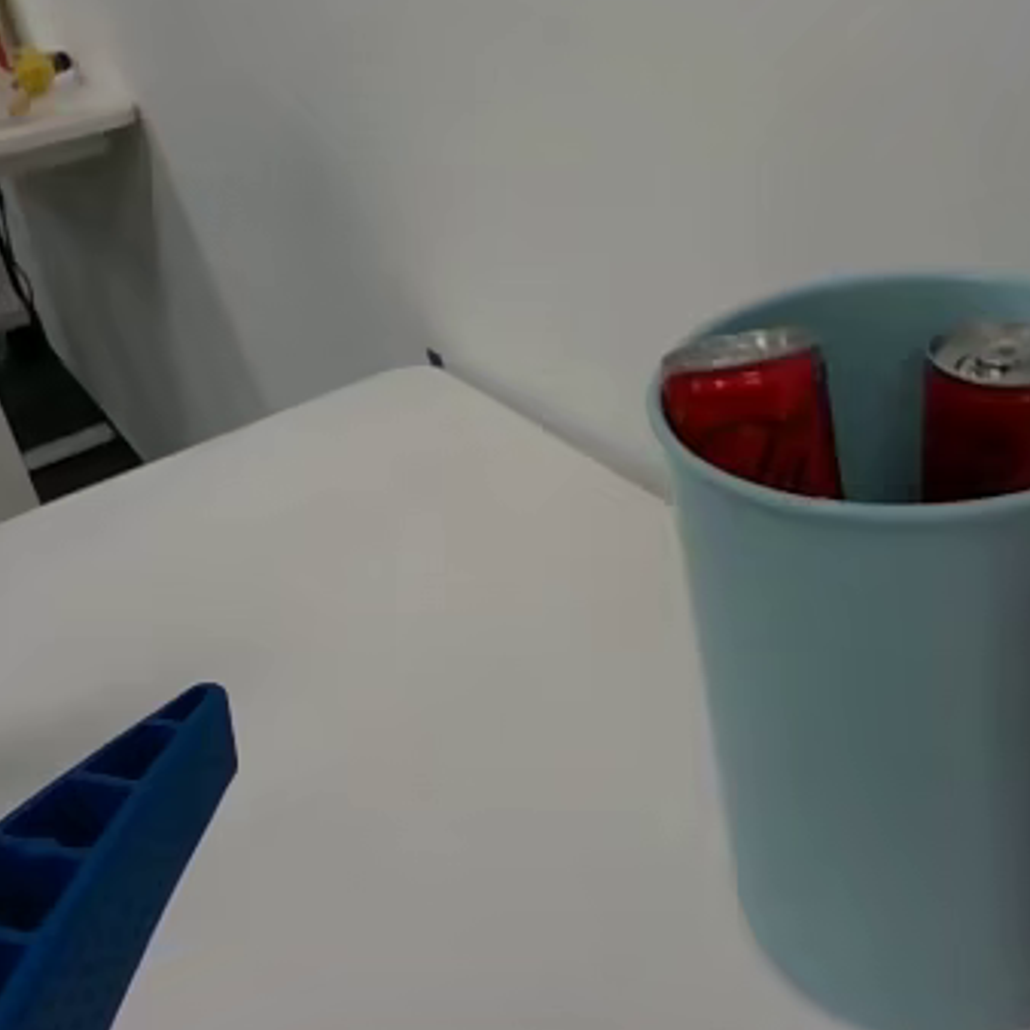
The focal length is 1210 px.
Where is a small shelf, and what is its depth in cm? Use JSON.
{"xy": [41, 120], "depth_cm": 150.2}
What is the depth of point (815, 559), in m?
0.324
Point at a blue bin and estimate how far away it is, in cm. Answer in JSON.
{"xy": [903, 754], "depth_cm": 34.9}
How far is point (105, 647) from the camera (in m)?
0.675
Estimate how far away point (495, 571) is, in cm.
70.1
